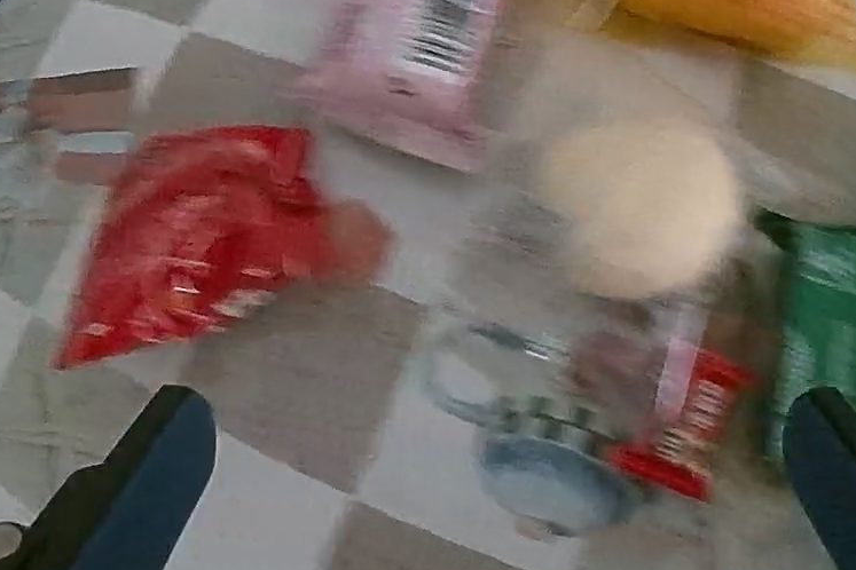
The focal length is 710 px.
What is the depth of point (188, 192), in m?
0.180
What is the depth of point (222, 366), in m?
0.200
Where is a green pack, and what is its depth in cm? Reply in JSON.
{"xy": [842, 326], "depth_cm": 17.3}
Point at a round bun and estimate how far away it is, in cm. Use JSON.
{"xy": [642, 200], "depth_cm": 17.4}
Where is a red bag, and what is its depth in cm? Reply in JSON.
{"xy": [189, 246], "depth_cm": 17.8}
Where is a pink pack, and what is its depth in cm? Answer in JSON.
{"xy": [430, 12], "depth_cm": 20.5}
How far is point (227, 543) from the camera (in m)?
0.180
